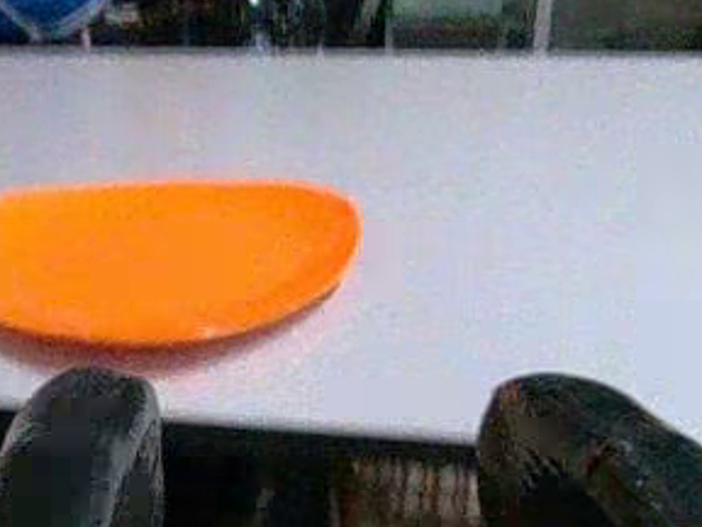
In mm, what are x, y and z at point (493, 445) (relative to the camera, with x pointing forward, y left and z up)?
(102, -14, -19)

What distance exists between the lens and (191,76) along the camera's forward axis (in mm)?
906

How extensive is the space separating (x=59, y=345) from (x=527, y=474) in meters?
0.362

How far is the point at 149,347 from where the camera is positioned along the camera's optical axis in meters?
0.414

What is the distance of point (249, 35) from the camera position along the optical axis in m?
1.268

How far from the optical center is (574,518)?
81 mm

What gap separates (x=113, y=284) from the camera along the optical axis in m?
0.480

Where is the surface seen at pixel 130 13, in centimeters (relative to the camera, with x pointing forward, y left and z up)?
(120.8, 27.4, 30.6)

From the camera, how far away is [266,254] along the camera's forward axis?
507 millimetres

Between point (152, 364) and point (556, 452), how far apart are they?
1.126ft

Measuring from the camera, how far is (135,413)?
0.090 m

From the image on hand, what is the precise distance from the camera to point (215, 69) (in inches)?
36.19

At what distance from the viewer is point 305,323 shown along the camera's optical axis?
0.448 m

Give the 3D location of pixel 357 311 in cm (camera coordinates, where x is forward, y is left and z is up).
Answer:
(46.2, -0.2, -2.3)
